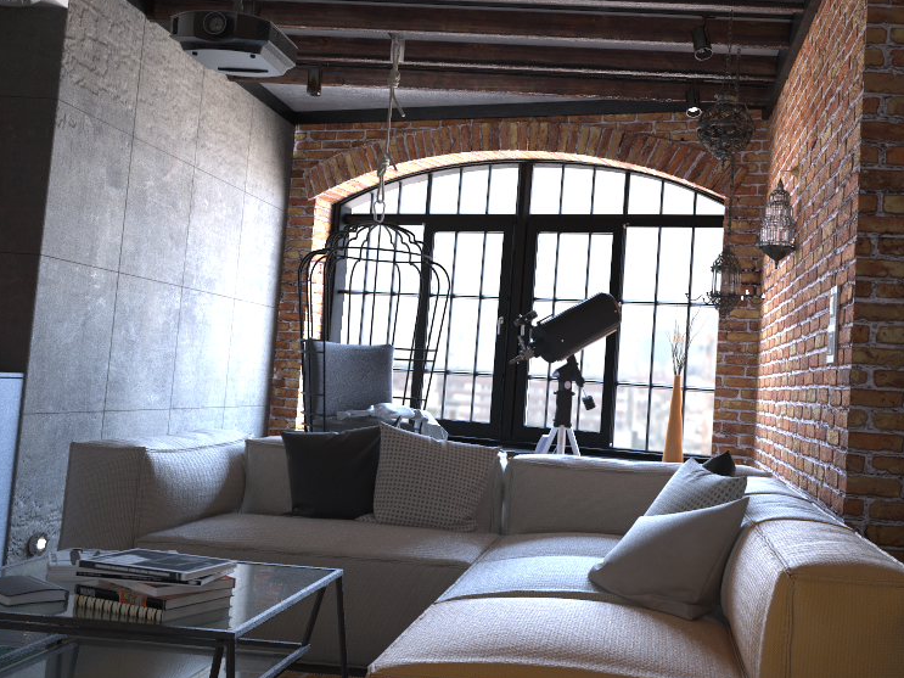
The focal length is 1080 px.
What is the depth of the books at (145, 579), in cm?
233.8
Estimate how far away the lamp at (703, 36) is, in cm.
506.6
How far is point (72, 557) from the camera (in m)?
2.659
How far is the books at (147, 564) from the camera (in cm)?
233.9
